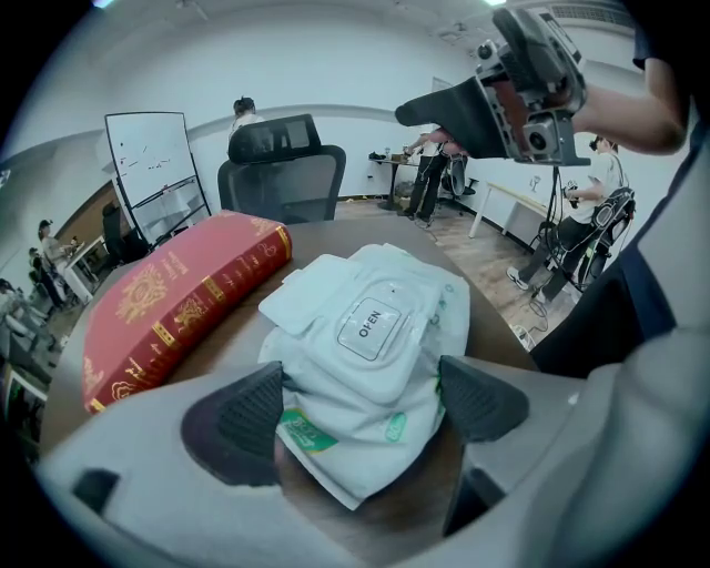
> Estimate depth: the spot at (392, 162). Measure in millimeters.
2040
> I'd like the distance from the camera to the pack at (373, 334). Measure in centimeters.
9.9
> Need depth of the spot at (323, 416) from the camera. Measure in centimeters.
7.3
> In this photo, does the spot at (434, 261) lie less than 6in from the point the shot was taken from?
Nope
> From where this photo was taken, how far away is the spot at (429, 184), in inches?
75.7
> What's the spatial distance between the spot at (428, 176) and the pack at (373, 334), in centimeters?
239.5
